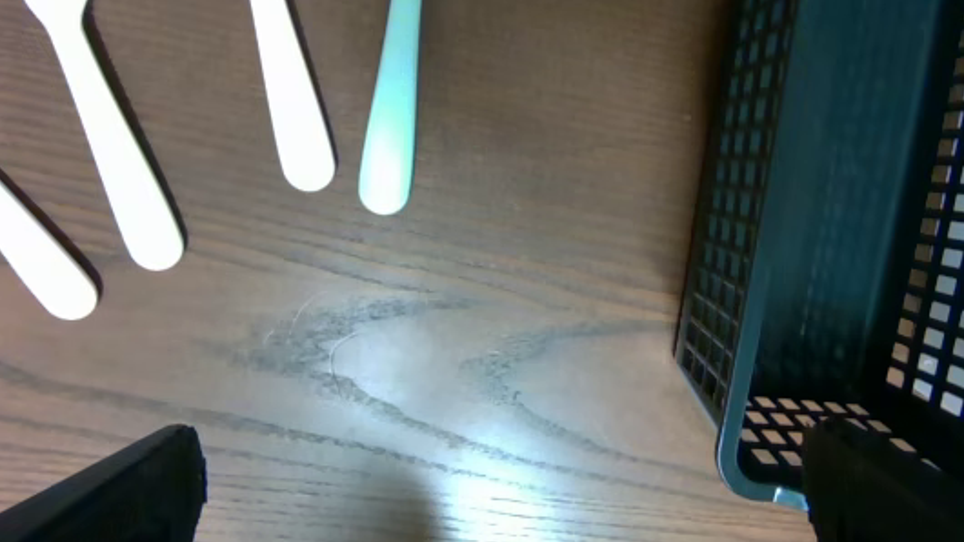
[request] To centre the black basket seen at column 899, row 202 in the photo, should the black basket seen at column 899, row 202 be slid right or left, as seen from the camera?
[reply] left
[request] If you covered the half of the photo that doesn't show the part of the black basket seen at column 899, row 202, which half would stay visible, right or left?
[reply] right
